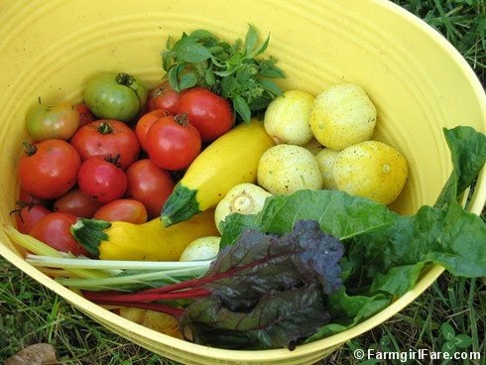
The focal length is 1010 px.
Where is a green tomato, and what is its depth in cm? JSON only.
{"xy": [115, 96], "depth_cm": 106.3}
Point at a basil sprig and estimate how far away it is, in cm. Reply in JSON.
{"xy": [224, 68], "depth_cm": 104.7}
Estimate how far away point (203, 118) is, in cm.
104.0
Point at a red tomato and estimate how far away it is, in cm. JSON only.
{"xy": [107, 141], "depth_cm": 103.7}
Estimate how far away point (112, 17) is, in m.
1.069
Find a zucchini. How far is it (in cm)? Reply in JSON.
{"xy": [217, 172], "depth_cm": 101.4}
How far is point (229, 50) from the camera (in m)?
1.057
